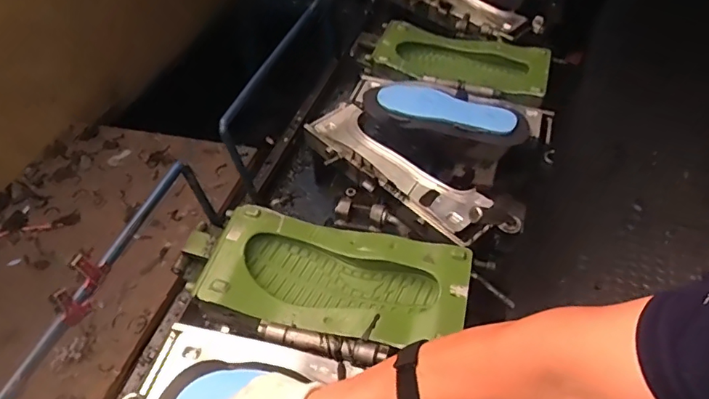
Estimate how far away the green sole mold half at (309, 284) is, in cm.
68.7
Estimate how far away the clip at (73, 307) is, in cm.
54.8
